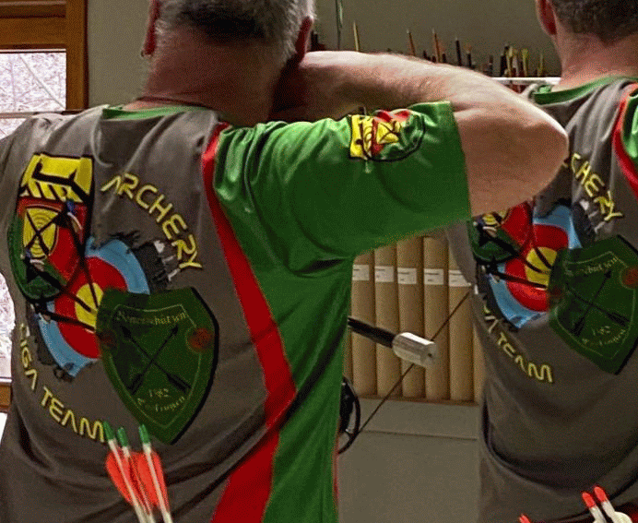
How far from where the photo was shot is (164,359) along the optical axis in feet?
5.02

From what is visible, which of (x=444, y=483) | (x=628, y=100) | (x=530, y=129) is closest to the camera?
(x=530, y=129)

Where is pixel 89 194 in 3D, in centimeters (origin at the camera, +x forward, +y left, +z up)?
(155, 23, 7)

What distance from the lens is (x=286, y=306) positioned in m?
1.52

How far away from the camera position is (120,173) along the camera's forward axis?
60.4 inches

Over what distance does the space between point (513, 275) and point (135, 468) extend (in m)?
0.58

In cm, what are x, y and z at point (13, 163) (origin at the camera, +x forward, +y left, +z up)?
(161, 31, 10)

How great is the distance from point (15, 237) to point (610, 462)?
697 millimetres

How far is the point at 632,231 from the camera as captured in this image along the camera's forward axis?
172 centimetres

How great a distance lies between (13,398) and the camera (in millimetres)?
1695

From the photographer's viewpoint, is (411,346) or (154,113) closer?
(154,113)

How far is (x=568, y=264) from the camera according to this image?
1787mm

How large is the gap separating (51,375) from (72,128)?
0.25m

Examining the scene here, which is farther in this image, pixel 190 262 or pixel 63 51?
pixel 63 51

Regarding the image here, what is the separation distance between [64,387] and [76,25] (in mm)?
2736

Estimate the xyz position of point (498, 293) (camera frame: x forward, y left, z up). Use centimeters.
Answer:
(188, -21, -4)

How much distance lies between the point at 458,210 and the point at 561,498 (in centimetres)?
48

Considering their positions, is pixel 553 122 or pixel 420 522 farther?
pixel 420 522

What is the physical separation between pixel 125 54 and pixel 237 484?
2.75 meters

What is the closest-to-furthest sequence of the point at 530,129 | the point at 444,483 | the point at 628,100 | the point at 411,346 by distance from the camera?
the point at 530,129
the point at 628,100
the point at 411,346
the point at 444,483

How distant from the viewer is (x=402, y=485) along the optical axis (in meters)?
3.92

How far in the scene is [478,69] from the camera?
3.76m

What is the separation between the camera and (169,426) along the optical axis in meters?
1.54
